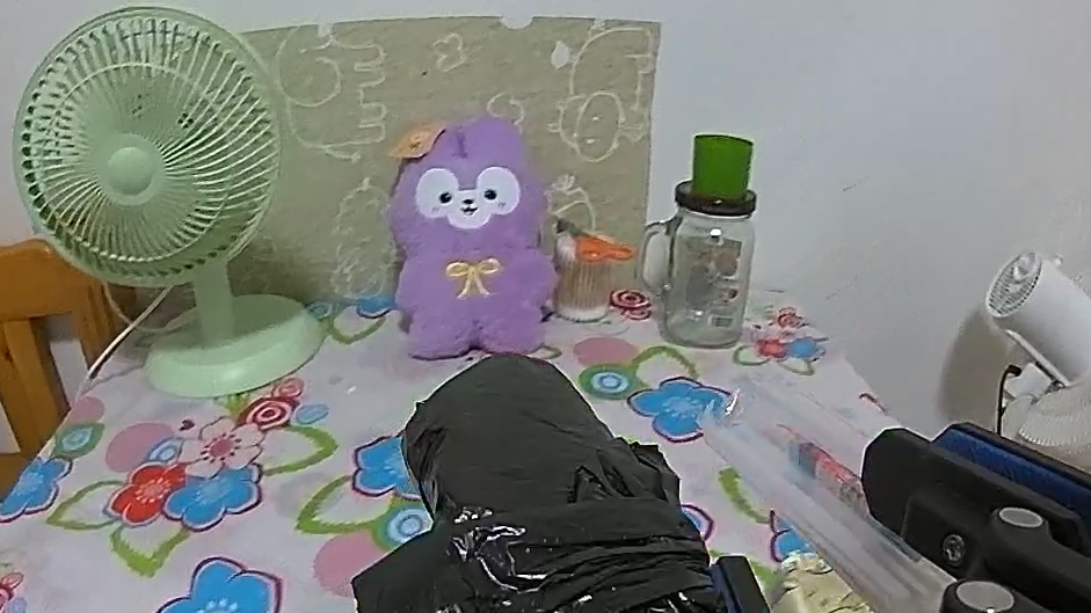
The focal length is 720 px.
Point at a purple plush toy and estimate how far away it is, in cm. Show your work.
Location: (468, 204)
Endpoints: (398, 244), (540, 231)
Size in pixels = √((540 − 398)² + (244 − 231)²) = 143 px
Actual size ≈ 12.5 cm
Depth = focal length × actual size ÷ size in pixels = 720 × 12.5 ÷ 143 = 62.9 cm
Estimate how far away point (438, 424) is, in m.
0.119
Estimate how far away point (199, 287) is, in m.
0.557
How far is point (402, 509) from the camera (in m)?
0.438
